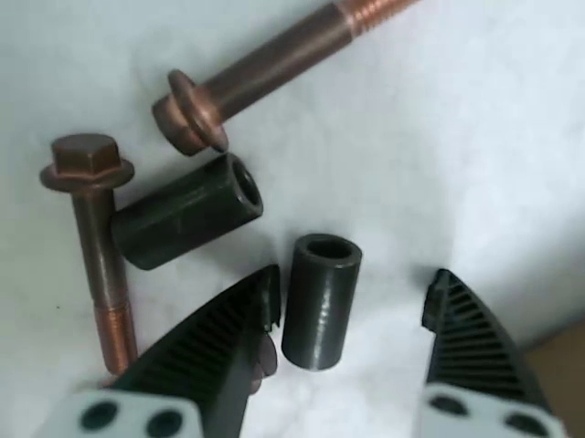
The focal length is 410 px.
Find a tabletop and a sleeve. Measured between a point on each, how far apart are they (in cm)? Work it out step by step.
Tabletop: pixel (475, 137), depth ≈ 10.1 cm
Sleeve: pixel (320, 302), depth ≈ 10.4 cm
Difference across the image ≈ 5.6 cm
Depth difference = 10.4 − 10.1 = 0.3 cm
Total distance = √(difference across the image² + depth difference²) = √(5.6² + 0.3²) = 5.6 cm
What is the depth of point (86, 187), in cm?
9.3
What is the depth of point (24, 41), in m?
0.094
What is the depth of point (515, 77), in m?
0.096
